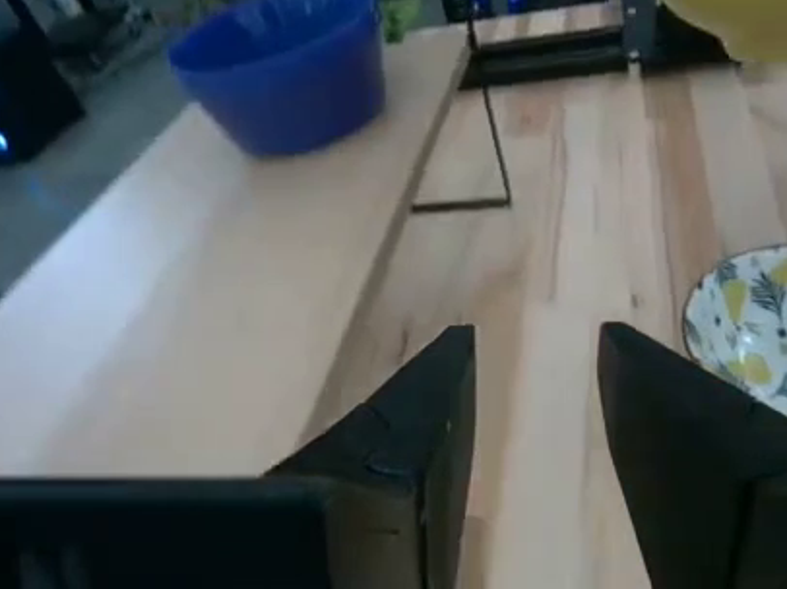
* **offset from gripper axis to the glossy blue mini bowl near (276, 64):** Left: 113 mm / up: 34 mm.
